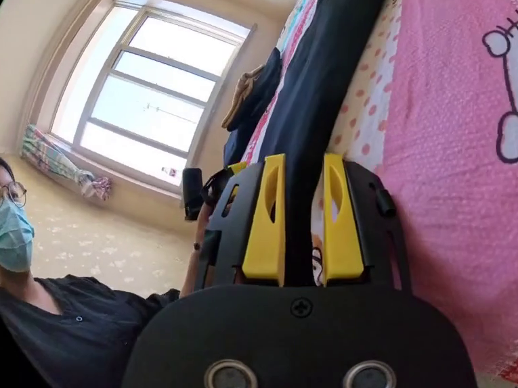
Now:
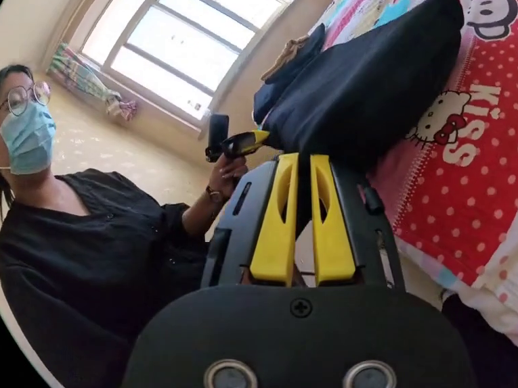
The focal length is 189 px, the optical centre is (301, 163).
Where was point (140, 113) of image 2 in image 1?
[115, 190]
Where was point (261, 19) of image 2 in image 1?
[219, 66]
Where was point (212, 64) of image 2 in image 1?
[180, 124]
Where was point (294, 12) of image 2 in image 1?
[249, 50]
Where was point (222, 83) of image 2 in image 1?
[193, 142]
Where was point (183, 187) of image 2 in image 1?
[175, 265]
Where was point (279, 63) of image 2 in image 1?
[237, 103]
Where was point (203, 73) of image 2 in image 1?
[172, 135]
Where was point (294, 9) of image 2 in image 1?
[248, 47]
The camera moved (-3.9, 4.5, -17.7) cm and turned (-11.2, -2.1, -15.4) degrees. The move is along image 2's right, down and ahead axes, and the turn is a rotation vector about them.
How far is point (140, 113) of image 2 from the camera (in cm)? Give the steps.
Same point in image 1: (115, 190)
Lens distortion: too large to triangulate
Depth ≈ 150.6 cm
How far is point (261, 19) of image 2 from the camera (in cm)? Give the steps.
Same point in image 1: (219, 66)
Lens distortion: too large to triangulate
Depth ≈ 183.6 cm
